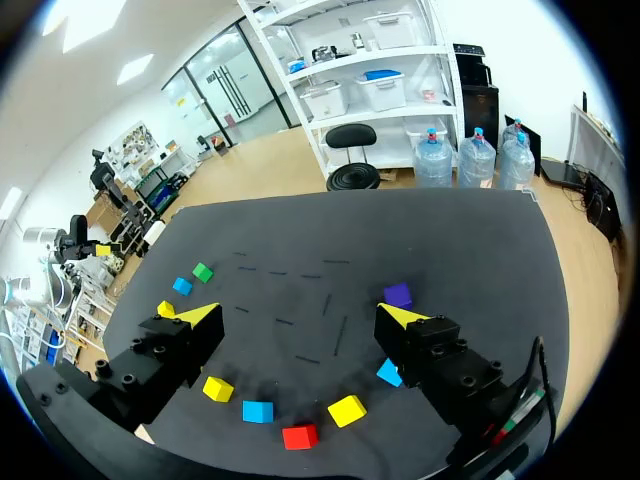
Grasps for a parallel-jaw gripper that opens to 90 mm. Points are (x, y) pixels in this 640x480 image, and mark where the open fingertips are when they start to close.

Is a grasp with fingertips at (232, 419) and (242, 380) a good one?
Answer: No

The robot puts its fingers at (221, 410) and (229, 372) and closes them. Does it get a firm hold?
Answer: Yes

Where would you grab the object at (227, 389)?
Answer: [[214, 375], [233, 406]]

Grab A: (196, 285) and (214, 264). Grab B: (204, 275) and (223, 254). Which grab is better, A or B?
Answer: A

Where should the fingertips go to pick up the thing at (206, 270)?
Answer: [[198, 283], [211, 267]]

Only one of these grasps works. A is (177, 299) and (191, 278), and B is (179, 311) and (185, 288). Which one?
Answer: A

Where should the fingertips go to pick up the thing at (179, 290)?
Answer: [[180, 298], [190, 280]]

